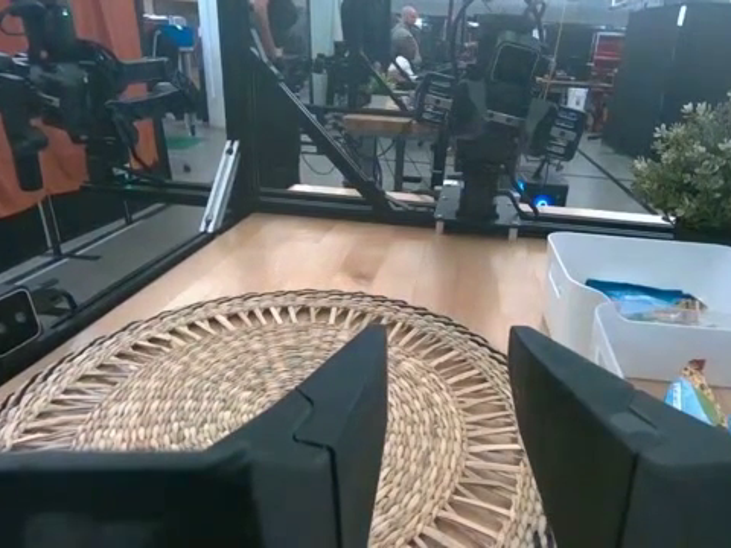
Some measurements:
Question: What distance separates the spot at (264, 52) from the camera (meters)? Tell me briefly.
Answer: Close to 0.703 m.

Question: From the camera, how far is the spot at (480, 328) (meters)? Tell me briefly.
Answer: 0.469 m from the camera.

Question: What depth does the camera see the spot at (430, 245) at (meters)? Tell me briefly.
Answer: About 0.673 m from the camera.

Question: What is the distance between the camera and the spot at (480, 175) (meters)? Tell me briefly.
Answer: Estimated at 0.698 m.

Question: Would you say the spot at (349, 230) or the spot at (469, 31) is farther from the camera? Tell me briefly.
Answer: My answer is the spot at (349, 230).

Question: How far from the camera would you say the spot at (252, 238) is (meters)? Tell me briefly.
Answer: 0.683 m, roughly.

